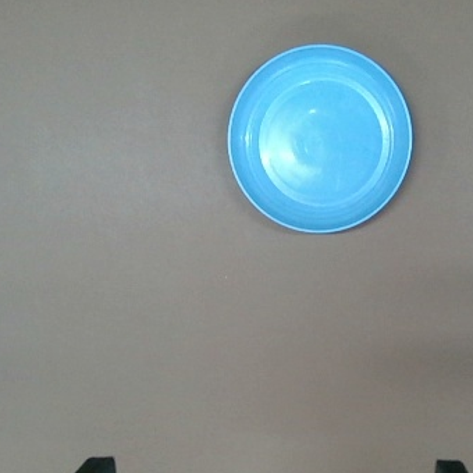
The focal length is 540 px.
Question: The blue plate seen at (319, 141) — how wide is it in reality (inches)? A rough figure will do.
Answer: 8 inches

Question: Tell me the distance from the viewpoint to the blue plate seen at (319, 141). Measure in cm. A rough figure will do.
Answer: 60 centimetres

